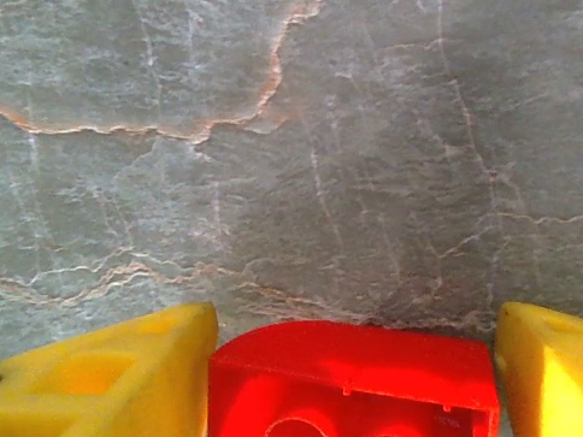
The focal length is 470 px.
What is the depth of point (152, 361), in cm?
6.7
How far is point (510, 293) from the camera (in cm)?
9.2
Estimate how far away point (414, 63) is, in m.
0.091
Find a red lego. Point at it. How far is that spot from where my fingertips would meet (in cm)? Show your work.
Where the fingertips would meet: at (358, 325), depth ≈ 9.3 cm
Red lego: at (294, 381), depth ≈ 8.2 cm
Forward = object depth − fingertip depth = 8.2 − 9.3 = -1.1 cm
Right of the fingertips ≈ -1.1 cm
Down from the fingertips ≈ 0.5 cm
Straight-line distance = √(forward² + right² + down²) = √((-1.1)² + (-1.1)² + 0.5²) = 1.6 cm
